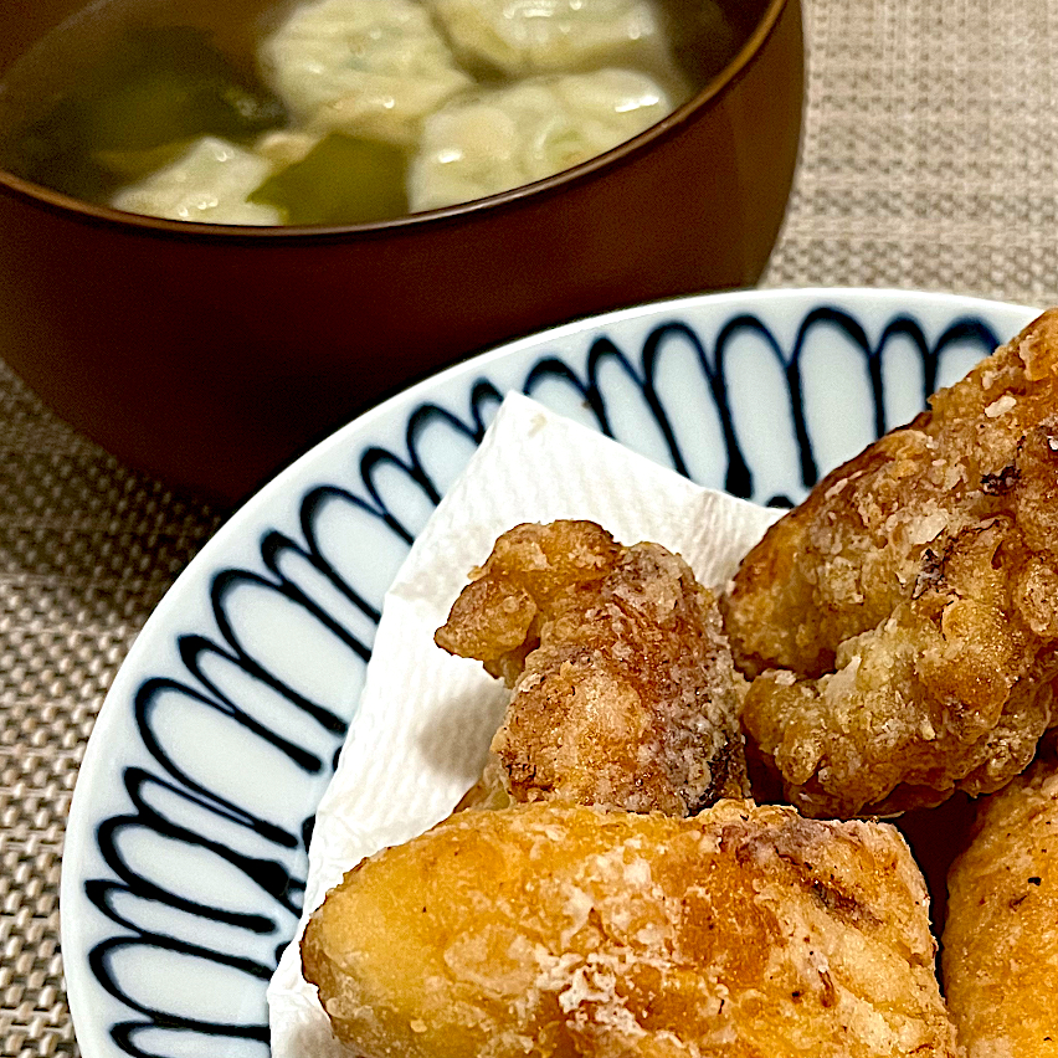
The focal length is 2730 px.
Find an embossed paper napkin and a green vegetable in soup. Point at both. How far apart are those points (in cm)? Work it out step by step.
Embossed paper napkin: pixel (441, 761), depth ~ 34.9 cm
Green vegetable in soup: pixel (140, 113), depth ~ 39.9 cm
Offset in the image plane ~ 10.6 cm
Depth offset = 39.9 - 34.9 = 5.0 cm
Straight-line distance = sqrt(offset in the image plane**2 + depth offset**2) = sqrt(10.6**2 + 5.0**2) = 11.7 cm
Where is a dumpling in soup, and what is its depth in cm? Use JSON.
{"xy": [530, 132], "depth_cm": 39.6}
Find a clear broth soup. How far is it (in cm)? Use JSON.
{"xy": [353, 76], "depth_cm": 40.6}
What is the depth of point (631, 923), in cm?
28.8
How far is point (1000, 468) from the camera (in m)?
0.32
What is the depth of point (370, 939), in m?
0.29
